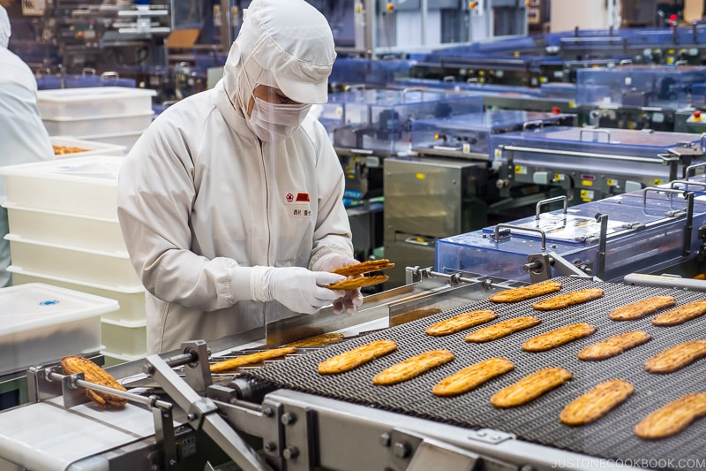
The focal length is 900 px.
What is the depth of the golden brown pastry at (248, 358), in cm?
188.3
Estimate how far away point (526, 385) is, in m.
1.516
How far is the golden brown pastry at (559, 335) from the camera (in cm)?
177.5
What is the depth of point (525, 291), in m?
2.111
